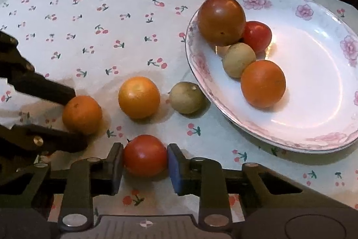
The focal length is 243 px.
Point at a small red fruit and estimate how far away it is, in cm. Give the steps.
Pixel: (144, 155)
Endpoints: (145, 134), (145, 177)
Apparent size = 177 - 134 = 43 px
Real size ≈ 2.6 cm
Depth = focal length · real size / apparent size = 243 · 2.6 / 43 = 14.7 cm
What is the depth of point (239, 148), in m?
0.17
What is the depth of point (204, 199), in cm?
6.7
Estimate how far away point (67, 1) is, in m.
0.30
